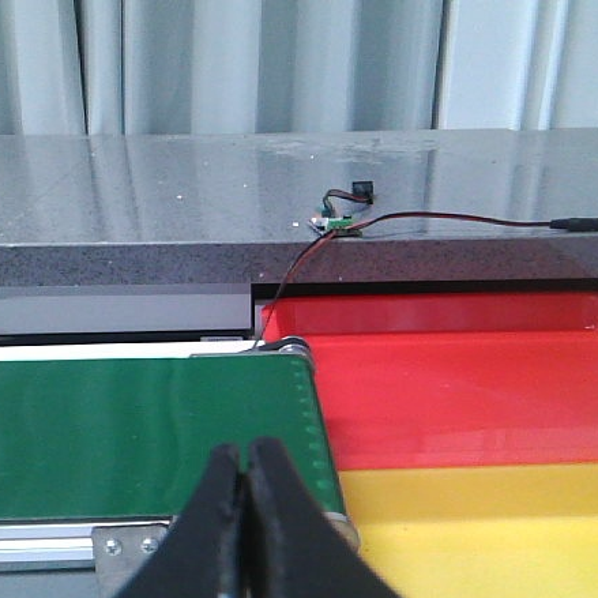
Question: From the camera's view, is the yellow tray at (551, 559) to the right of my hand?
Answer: yes

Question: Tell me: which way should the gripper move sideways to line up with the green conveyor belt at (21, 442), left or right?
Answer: left

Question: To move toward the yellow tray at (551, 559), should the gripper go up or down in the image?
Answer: down

